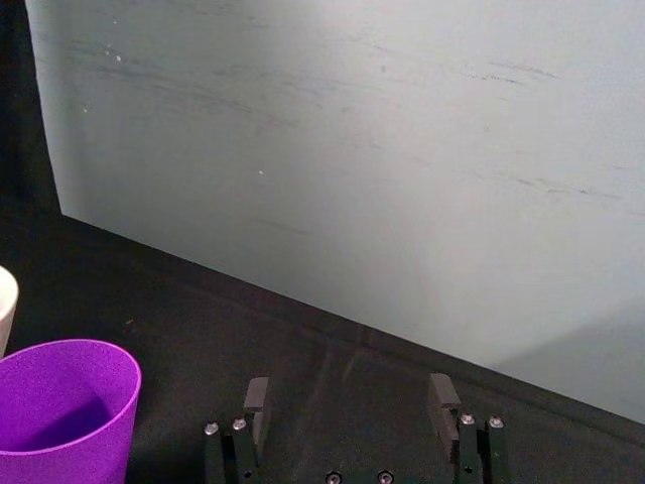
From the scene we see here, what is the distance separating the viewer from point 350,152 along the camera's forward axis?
66.2 cm

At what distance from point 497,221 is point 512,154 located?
10.4 centimetres

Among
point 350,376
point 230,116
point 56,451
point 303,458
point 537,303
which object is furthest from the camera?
point 230,116

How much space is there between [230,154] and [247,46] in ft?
0.61

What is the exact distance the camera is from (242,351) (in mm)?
340

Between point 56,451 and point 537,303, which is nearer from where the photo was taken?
point 56,451

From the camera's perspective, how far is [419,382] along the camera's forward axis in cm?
34.2

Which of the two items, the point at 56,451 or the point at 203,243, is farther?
the point at 203,243

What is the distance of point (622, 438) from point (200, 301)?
0.39 metres

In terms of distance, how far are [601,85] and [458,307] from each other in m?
0.39

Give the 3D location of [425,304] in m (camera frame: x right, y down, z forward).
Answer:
(0.186, 0.110, 0.711)

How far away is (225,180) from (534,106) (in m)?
0.53

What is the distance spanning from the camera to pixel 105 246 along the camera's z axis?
446 millimetres

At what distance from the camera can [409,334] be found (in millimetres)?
743

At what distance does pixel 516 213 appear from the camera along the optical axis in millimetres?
610

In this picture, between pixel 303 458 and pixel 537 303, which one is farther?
pixel 537 303

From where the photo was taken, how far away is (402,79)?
600 millimetres

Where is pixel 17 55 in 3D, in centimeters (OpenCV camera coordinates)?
(-54.5, -33.5, 70.6)

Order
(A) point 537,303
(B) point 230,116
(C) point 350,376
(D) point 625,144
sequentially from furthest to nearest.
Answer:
(B) point 230,116
(A) point 537,303
(D) point 625,144
(C) point 350,376

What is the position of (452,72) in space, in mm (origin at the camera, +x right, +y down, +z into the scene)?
(190, -249, 575)

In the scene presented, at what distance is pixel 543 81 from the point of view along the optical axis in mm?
542

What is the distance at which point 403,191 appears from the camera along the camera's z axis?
654mm

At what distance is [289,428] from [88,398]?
0.448 ft
